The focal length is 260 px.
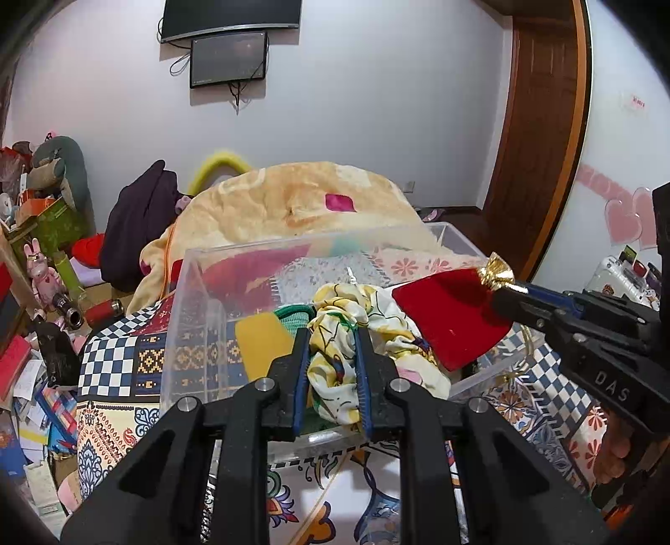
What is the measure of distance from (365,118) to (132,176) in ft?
4.771

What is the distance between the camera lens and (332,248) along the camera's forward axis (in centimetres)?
22.7

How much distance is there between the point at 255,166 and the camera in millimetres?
1358

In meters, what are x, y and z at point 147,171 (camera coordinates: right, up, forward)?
(-0.675, 0.356, 0.687)

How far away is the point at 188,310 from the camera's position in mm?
157

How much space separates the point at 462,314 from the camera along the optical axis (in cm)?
14.3

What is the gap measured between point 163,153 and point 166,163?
0.203 ft

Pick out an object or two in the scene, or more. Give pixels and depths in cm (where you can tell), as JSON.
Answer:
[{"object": "rumpled beige blanket", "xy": [301, 201], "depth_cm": 67.6}, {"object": "wooden door", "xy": [540, 126]}, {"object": "clear plastic box", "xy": [197, 302]}, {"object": "dark garment", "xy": [138, 218], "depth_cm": 56.3}, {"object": "pouch", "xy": [448, 319], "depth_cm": 14.3}, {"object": "yellow-and-white floral cloth", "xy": [335, 331], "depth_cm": 11.8}]

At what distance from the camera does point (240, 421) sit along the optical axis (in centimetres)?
5.9

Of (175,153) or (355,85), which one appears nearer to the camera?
(175,153)

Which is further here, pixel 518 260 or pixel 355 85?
pixel 518 260

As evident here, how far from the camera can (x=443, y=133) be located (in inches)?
63.32

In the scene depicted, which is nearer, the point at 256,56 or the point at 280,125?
the point at 256,56

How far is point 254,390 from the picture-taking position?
0.074 metres

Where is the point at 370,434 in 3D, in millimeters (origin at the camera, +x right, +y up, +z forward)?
(10, -48, 65)

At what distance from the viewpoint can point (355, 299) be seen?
0.142 metres

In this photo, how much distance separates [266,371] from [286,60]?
1504mm

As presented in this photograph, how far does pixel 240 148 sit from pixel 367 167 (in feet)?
2.695
